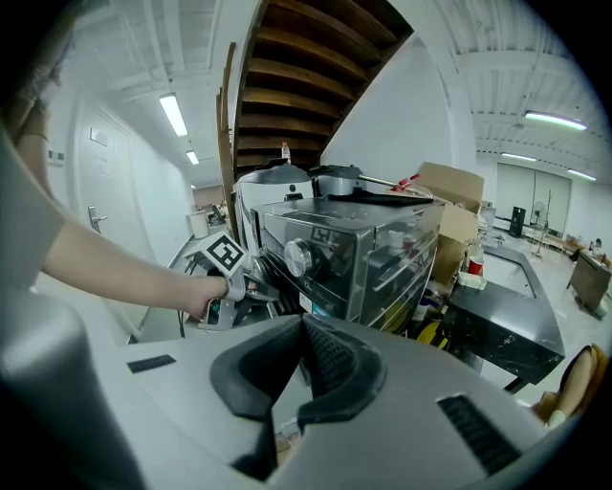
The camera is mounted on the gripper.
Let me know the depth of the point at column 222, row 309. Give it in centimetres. 20 centimetres
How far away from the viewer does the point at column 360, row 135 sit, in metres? 1.35 metres
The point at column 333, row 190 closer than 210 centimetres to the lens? yes
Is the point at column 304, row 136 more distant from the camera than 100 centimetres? yes
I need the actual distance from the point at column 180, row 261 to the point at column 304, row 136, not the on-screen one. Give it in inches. 111 inches
